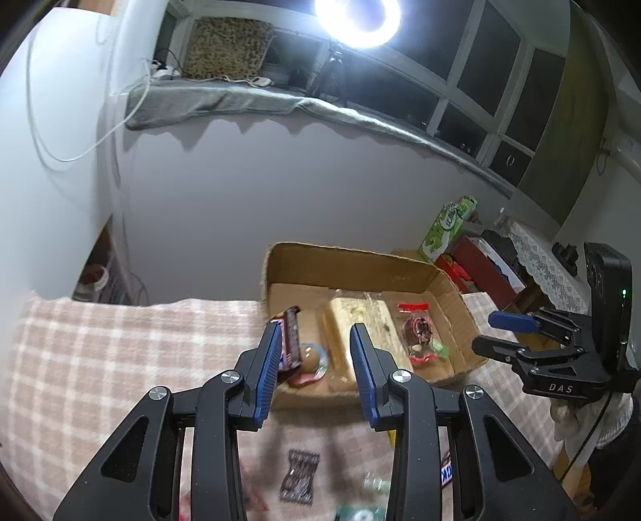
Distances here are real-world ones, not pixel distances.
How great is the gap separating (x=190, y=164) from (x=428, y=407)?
2.053ft

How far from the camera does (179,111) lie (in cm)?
39.8

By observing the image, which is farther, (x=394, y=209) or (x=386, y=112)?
(x=386, y=112)

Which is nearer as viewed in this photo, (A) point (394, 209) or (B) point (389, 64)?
(A) point (394, 209)

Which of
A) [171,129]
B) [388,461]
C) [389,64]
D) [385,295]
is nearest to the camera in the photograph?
[388,461]

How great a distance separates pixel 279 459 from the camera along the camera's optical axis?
0.537ft

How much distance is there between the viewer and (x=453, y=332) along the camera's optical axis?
0.300 metres

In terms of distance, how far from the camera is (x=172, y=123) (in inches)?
16.27

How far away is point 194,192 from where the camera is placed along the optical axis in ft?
1.820

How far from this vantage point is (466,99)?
124.1 centimetres

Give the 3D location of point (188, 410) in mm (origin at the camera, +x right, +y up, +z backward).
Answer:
(-41, -46, -61)

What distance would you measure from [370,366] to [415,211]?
851 mm

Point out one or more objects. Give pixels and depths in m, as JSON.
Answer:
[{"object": "red-edged snack packet", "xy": [416, 329], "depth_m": 0.275}, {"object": "brown chocolate bar", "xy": [292, 336], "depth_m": 0.224}, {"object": "cardboard box", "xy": [452, 296], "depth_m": 0.314}, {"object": "dark striped sweet", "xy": [299, 475], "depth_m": 0.149}]

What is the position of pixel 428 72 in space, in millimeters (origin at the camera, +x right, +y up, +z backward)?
(709, 1231, -1075)

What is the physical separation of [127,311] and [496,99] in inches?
96.21

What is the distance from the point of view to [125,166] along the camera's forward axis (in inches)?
17.10

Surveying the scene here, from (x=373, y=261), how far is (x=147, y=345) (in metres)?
0.288

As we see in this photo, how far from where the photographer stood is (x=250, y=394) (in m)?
0.073
